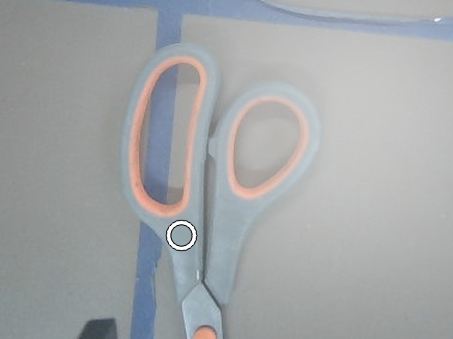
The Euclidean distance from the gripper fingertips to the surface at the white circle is 0.072 m.
